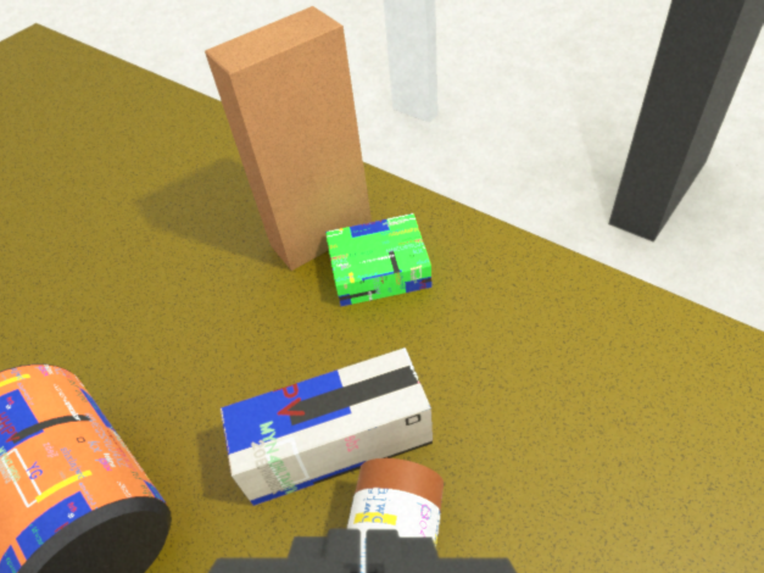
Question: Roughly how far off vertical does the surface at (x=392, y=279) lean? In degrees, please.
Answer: 1 deg

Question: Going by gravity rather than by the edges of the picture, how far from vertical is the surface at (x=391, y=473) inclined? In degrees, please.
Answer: 84 deg

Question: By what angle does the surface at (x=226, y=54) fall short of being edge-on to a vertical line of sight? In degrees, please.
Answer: 90 deg

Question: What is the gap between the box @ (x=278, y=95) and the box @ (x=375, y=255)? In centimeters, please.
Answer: 0.4 cm

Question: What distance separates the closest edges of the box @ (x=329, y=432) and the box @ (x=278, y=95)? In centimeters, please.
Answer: 11.8 cm

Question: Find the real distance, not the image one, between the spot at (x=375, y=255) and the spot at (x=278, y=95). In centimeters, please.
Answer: 11.9 cm

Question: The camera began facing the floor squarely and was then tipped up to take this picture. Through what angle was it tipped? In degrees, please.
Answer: 40 deg

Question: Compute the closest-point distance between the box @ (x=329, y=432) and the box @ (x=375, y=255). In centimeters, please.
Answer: 7.0 cm

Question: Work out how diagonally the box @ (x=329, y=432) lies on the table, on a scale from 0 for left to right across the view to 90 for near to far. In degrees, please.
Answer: 18 deg

